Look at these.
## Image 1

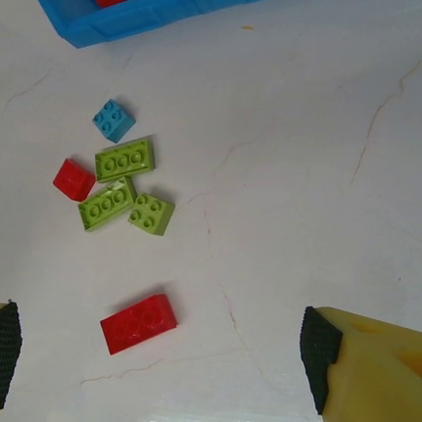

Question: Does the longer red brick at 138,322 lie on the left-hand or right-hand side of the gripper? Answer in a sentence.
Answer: I'm going with left.

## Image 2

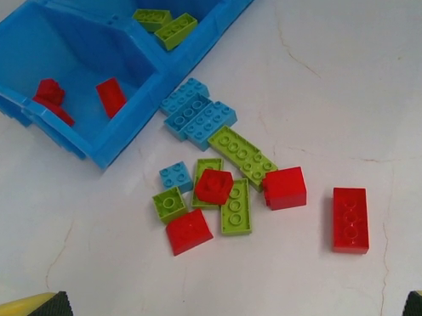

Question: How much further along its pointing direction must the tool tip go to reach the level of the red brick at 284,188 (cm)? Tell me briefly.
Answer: Close to 24.2 cm.

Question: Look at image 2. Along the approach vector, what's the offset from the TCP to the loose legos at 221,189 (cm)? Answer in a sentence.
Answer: The loose legos at 221,189 is 24.8 cm ahead.

